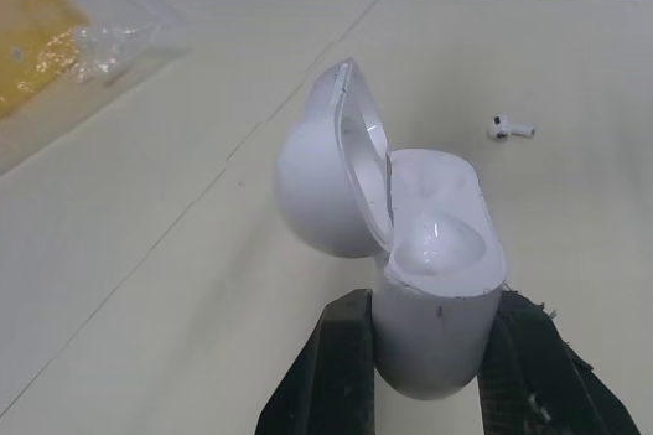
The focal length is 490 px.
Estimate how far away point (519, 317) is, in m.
0.076
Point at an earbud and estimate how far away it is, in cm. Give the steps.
Location: (501, 129)
Opposite edges: (488, 128), (533, 128)
Size in the image = 533 − 488 = 45 px
Actual size ≈ 2.8 cm
Distance from the camera = focal length × actual size ÷ size in the image = 490 × 2.8 ÷ 45 = 30.5 cm
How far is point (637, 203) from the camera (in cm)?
25.1
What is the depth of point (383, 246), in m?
0.073
